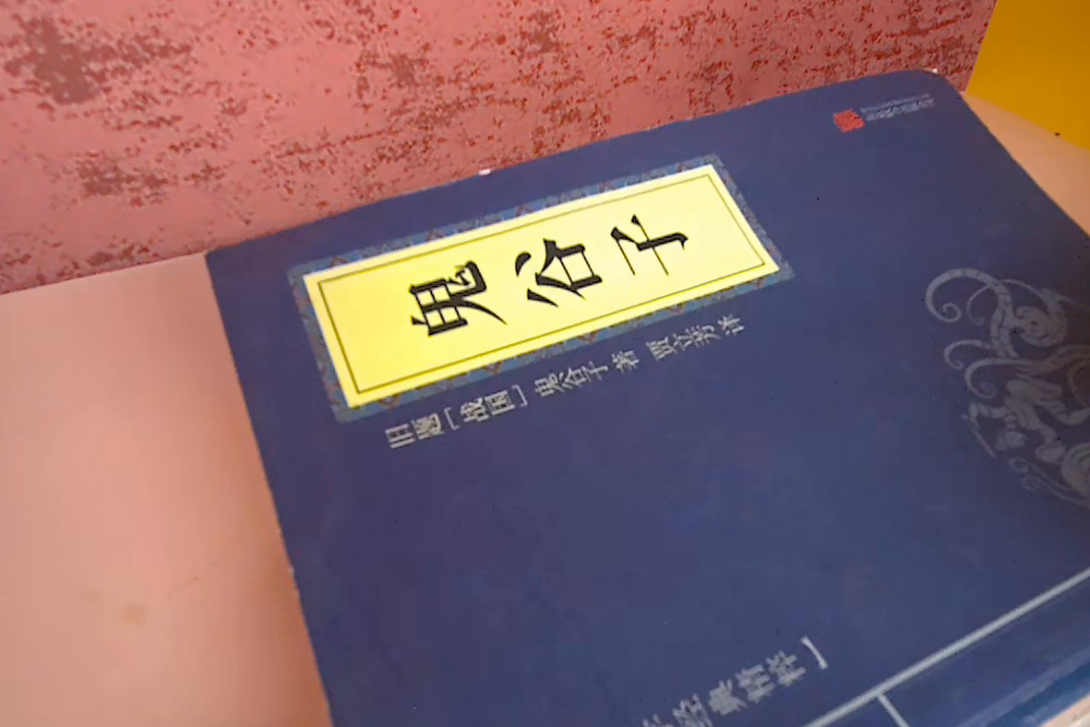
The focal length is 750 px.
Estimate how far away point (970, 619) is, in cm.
11.1
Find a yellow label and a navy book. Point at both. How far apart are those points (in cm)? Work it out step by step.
Yellow label: pixel (427, 312), depth ≈ 13.9 cm
Navy book: pixel (759, 469), depth ≈ 12.7 cm
Gap across the image ≈ 6.5 cm
Depth gap = 13.9 - 12.7 = 1.2 cm
Total distance = √(gap across the image² + depth gap²) = √(6.5² + 1.2²) = 6.6 cm
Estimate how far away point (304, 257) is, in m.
0.142
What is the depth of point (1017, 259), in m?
0.161
